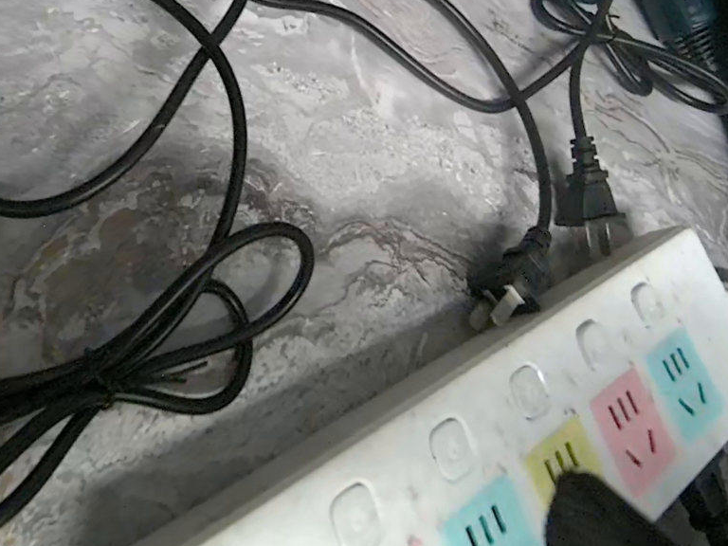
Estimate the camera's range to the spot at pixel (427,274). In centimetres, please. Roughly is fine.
28 centimetres

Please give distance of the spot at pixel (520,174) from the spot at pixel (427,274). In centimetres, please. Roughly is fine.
8 centimetres

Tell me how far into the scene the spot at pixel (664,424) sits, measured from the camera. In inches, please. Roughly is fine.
11 inches

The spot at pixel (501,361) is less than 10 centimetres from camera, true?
no

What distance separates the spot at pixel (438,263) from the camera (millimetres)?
280 millimetres

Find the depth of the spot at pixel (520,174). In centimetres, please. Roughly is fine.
32 centimetres

